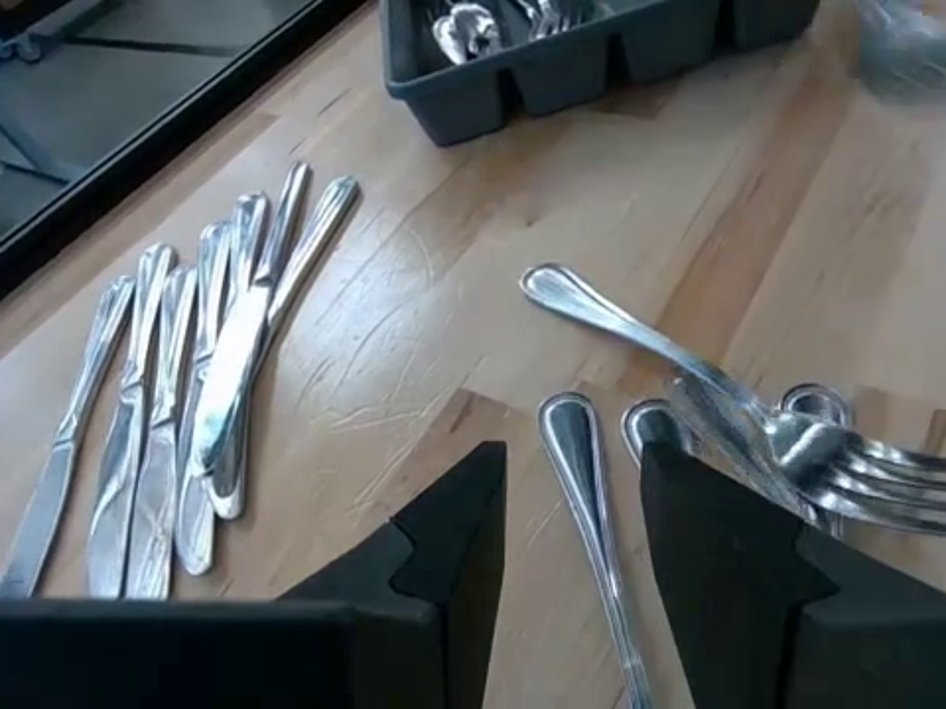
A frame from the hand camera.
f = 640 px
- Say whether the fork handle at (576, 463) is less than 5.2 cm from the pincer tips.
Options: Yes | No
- No
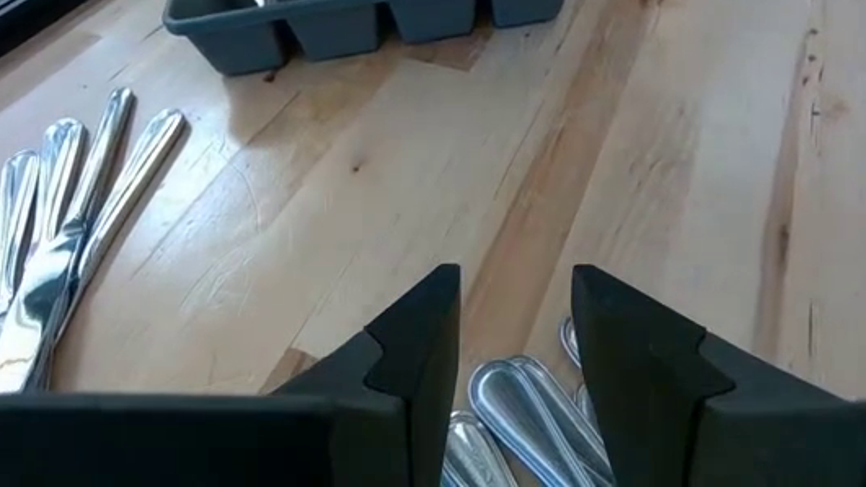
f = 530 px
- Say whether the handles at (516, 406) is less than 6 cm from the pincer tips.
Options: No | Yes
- No
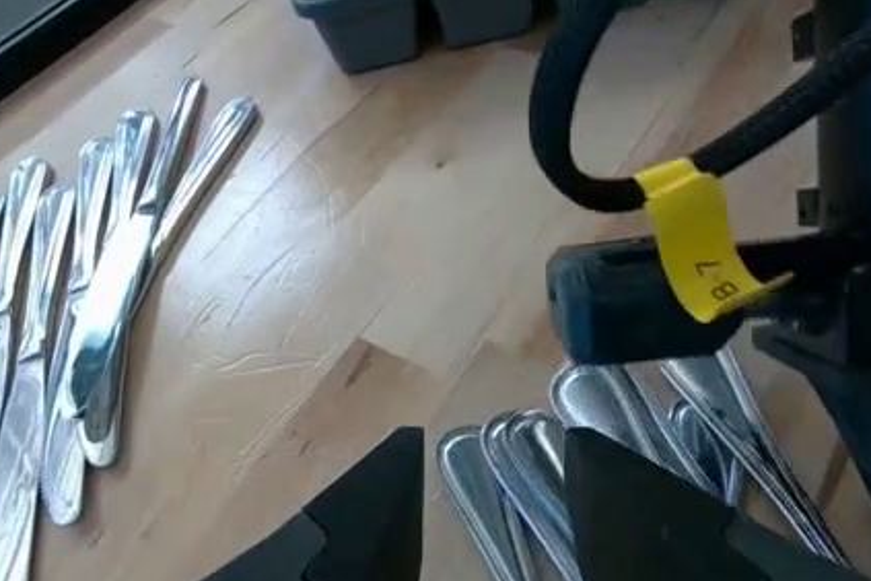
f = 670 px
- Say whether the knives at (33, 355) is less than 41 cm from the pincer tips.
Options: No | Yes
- Yes
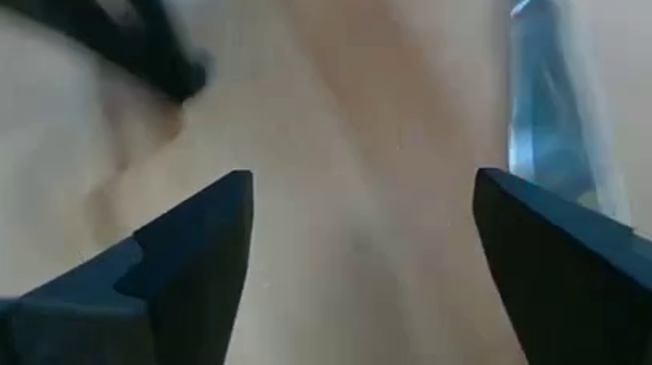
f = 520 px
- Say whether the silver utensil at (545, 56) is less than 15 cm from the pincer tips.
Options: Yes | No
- Yes
